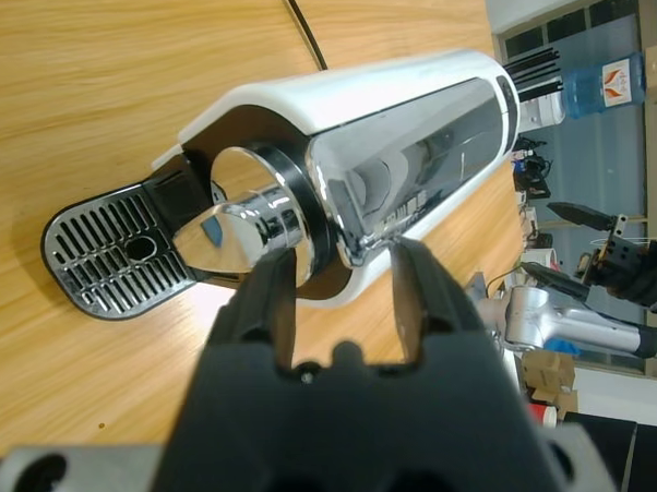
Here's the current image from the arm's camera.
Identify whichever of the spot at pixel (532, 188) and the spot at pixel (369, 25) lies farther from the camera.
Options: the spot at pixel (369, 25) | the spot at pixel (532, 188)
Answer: the spot at pixel (532, 188)
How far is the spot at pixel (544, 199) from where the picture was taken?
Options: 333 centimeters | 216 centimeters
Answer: 216 centimeters
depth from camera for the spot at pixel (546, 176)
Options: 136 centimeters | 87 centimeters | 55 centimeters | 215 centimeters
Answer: 215 centimeters
